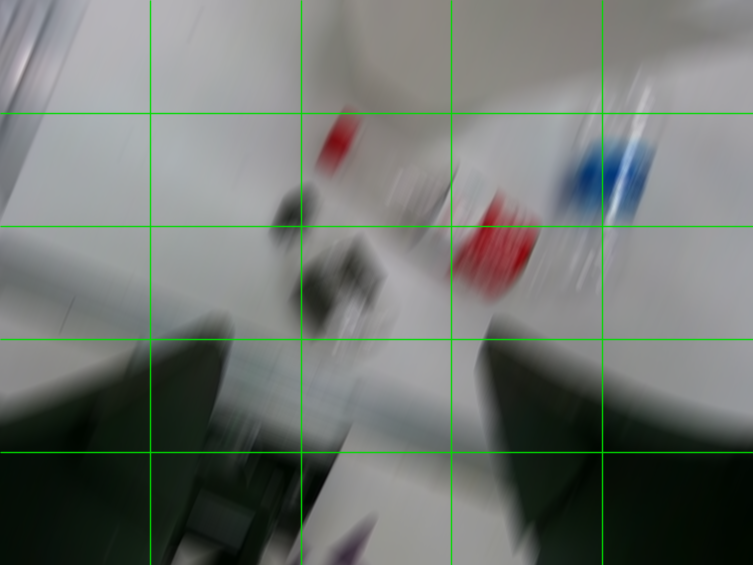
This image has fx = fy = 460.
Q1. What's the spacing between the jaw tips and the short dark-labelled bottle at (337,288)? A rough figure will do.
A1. 8 in

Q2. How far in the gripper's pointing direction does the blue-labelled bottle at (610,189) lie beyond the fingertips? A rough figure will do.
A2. 9 in

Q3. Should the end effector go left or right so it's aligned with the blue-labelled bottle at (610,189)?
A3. right

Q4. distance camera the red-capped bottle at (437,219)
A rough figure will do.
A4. 14 in

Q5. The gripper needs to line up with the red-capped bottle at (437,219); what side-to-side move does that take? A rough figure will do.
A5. right by 2 in

